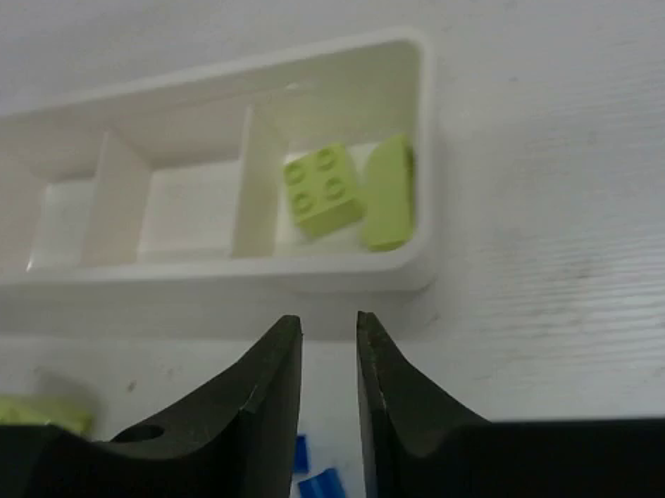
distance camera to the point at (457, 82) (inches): 10.5
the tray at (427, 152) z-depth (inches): 7.5
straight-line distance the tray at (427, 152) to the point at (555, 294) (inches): 3.2
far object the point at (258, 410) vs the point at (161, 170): point at (161, 170)
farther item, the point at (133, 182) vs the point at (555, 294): point at (133, 182)
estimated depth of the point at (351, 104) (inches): 9.8
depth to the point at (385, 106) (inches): 9.6
